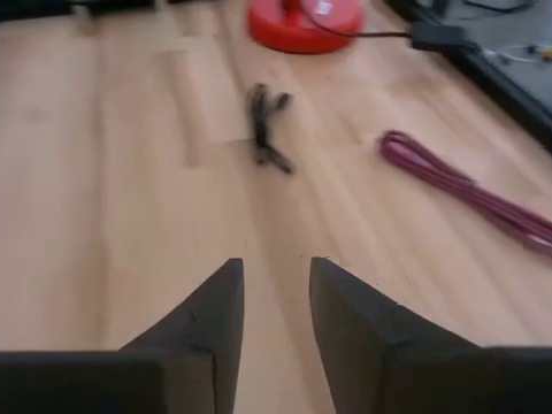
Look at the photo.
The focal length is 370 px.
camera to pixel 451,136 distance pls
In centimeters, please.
roughly 36.2 cm
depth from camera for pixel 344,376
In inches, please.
roughly 3.2 in
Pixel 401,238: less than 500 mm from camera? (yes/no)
yes
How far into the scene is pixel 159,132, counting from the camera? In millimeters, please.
roughly 344 mm
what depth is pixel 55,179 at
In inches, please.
roughly 11.8 in
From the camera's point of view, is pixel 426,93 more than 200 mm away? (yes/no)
yes
